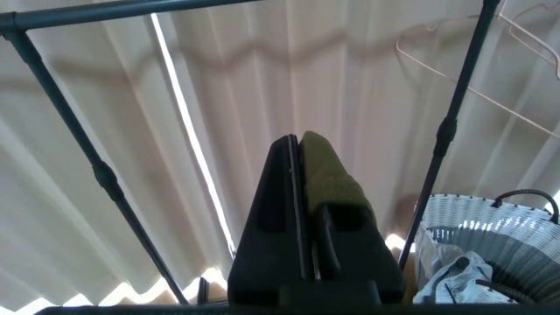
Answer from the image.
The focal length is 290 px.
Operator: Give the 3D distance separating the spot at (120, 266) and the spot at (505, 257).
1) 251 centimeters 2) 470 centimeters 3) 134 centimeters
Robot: 3
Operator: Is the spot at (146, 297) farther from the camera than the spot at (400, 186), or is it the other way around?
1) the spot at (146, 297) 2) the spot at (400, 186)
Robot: 1
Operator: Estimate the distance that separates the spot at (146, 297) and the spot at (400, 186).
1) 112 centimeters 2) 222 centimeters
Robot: 1
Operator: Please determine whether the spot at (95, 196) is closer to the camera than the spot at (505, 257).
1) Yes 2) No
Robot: 1
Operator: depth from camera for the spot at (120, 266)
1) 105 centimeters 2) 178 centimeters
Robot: 1
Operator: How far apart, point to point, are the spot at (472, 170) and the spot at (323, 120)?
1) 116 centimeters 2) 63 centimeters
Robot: 2
